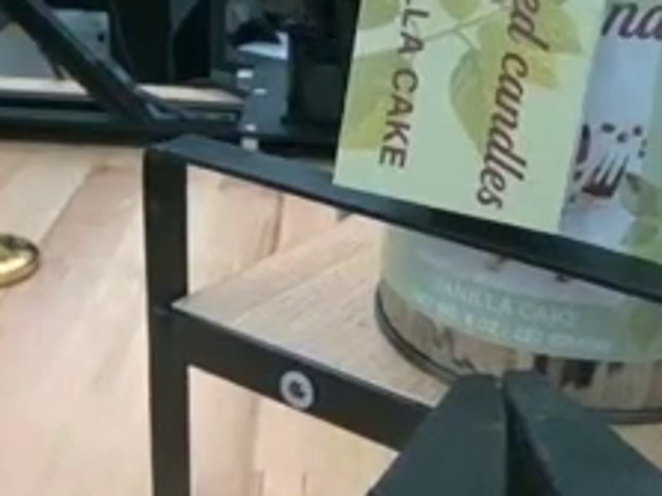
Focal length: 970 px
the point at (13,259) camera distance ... 0.542m
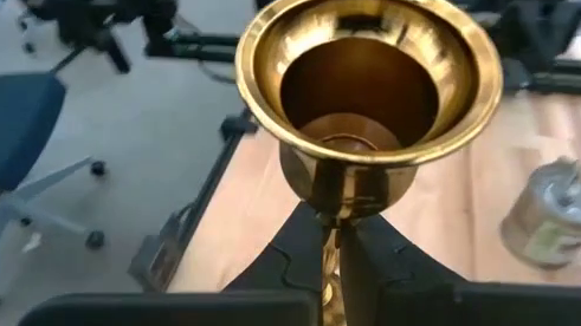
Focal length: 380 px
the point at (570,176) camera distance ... 0.393m
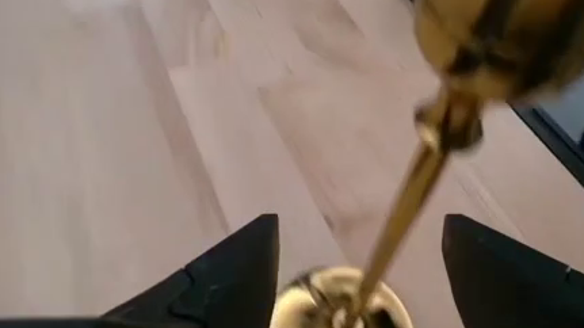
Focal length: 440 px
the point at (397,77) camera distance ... 0.295m
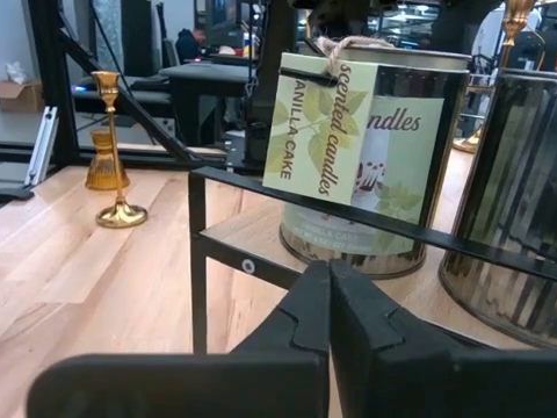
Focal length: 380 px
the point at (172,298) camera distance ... 0.377m
